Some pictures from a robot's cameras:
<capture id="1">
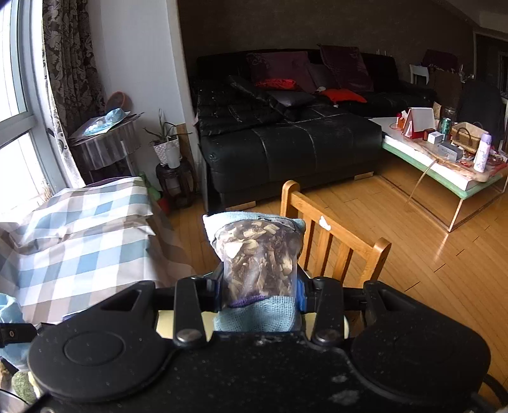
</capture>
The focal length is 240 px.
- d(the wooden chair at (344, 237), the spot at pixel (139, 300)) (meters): 0.326
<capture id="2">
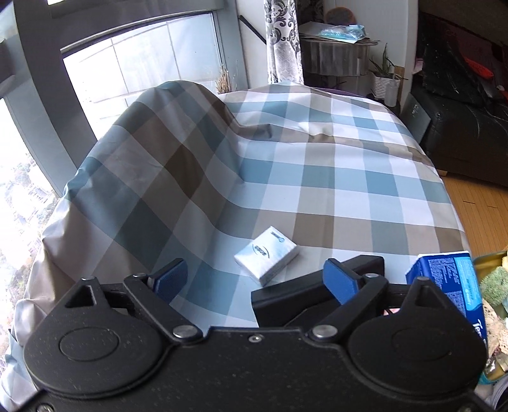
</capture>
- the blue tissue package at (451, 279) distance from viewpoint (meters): 0.207
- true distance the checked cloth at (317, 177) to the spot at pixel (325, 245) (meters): 0.147
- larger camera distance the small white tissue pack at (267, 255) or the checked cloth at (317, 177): checked cloth
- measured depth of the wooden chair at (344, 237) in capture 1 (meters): 0.349
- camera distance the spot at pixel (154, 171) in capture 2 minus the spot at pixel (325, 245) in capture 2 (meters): -0.055
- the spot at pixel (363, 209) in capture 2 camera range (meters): 0.373
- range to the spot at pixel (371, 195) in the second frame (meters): 0.391
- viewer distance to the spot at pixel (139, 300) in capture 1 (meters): 0.071
